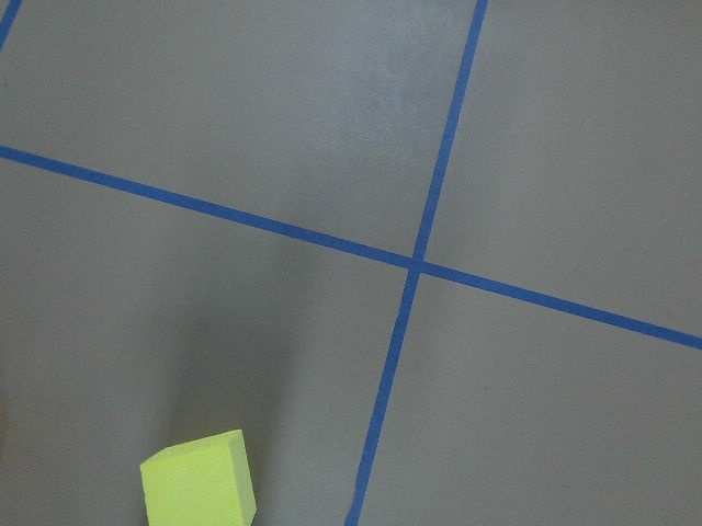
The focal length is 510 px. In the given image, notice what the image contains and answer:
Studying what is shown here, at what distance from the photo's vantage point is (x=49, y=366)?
15.70 inches

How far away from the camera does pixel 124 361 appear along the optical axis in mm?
403

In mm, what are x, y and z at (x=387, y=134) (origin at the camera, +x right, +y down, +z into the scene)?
(32, -112, 447)

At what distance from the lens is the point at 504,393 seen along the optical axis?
419mm

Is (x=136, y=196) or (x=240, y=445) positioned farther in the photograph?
(x=136, y=196)

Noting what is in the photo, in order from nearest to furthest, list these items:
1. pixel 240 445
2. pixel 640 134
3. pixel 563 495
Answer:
pixel 240 445, pixel 563 495, pixel 640 134

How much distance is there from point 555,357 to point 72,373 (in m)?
0.393

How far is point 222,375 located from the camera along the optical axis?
0.406 m

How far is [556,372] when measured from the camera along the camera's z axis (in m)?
0.424

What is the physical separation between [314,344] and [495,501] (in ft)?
0.629

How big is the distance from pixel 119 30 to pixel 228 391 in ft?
1.083

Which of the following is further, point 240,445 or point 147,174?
point 147,174

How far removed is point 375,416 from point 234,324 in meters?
0.137

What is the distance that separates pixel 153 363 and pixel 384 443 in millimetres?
196

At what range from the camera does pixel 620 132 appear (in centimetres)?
46.2

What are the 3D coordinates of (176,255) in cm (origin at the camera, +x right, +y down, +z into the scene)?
(-14.5, -0.4, 41.9)

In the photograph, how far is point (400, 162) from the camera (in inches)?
17.49

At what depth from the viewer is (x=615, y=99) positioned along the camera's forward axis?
1.531 ft

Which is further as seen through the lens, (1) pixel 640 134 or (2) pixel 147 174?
(1) pixel 640 134

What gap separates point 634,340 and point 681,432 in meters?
0.084

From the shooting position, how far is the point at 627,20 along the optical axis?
0.480 m

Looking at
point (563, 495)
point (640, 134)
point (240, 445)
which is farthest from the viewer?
point (640, 134)

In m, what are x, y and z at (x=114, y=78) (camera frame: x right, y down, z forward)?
(-0.206, -0.159, 0.439)
